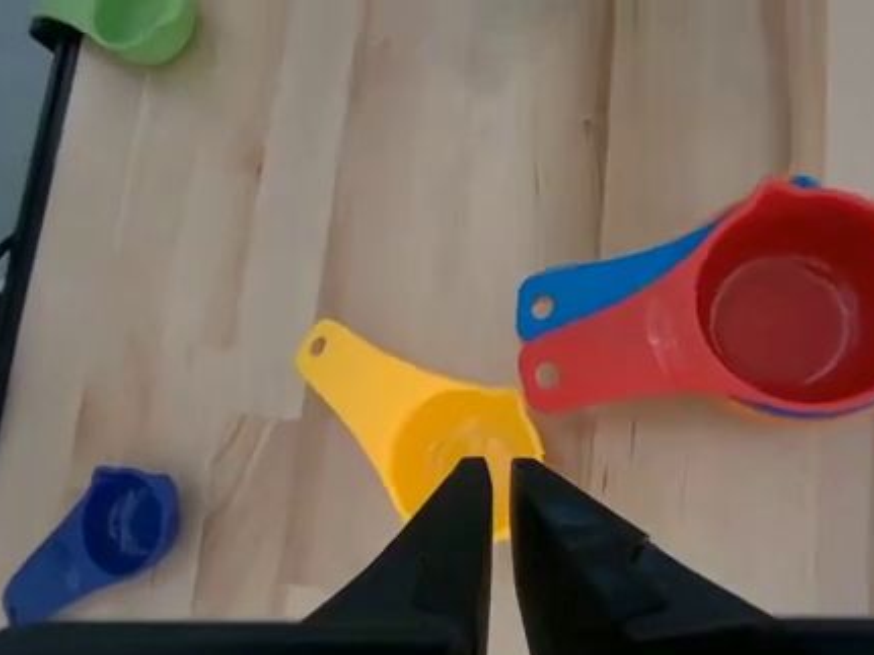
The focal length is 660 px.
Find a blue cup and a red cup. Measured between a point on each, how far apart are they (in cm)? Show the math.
Blue cup: at (615, 288), depth ≈ 23.9 cm
Red cup: at (808, 307), depth ≈ 26.0 cm
Gap across the image ≈ 8.3 cm
Depth gap = 26.0 − 23.9 = 2.1 cm
Distance = √(gap across the image² + depth gap²) = √(8.3² + 2.1²) = 8.6 cm
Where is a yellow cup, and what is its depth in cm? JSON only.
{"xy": [453, 441], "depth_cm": 29.6}
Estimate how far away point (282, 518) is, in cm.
32.2
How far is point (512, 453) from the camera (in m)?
0.290
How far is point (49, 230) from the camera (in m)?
0.397
